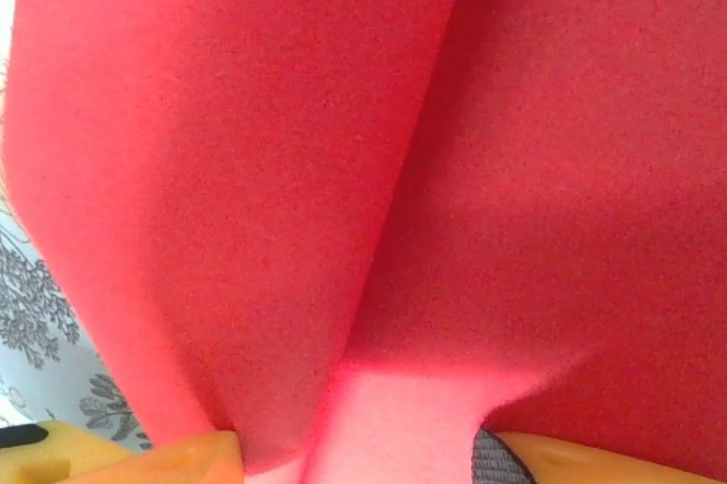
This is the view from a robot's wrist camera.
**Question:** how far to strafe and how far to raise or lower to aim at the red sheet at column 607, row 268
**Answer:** right by 28 millimetres, up by 38 millimetres

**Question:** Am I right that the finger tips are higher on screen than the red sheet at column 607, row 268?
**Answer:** no

